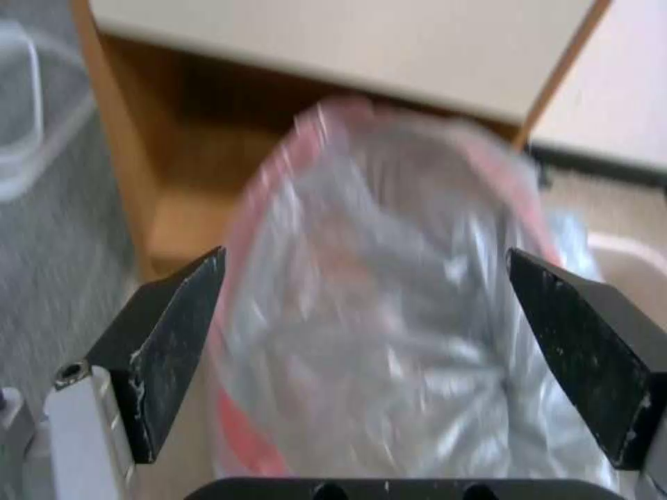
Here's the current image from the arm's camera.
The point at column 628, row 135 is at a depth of 80.1cm.
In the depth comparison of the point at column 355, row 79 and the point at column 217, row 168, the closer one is the point at column 355, row 79.
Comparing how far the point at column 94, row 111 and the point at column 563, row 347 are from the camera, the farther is the point at column 94, row 111.
